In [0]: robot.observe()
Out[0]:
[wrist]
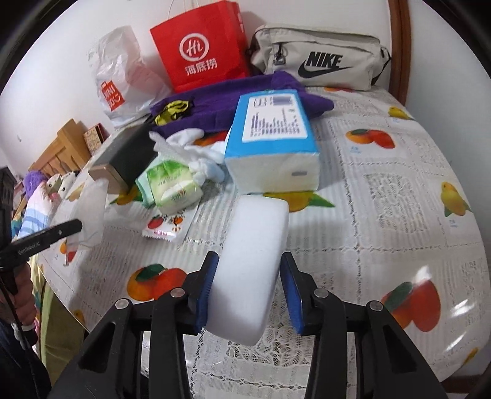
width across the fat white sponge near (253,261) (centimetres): 3.1
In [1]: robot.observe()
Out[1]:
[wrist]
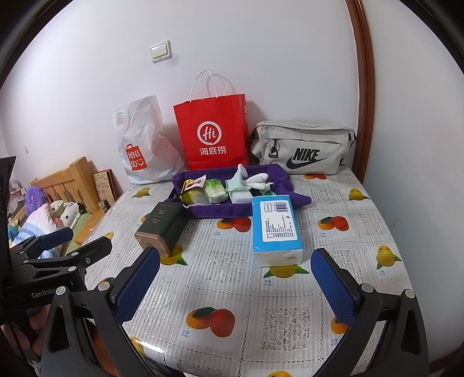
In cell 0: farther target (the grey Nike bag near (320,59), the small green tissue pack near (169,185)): grey Nike bag
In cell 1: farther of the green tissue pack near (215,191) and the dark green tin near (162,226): green tissue pack
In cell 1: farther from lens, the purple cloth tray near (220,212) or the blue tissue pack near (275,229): purple cloth tray
